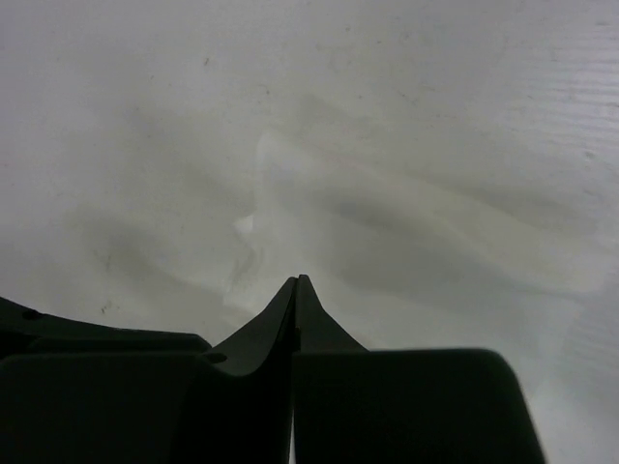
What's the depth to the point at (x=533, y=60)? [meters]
0.157 m
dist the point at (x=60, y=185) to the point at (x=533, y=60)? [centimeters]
40.0 cm
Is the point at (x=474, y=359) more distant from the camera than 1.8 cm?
Yes
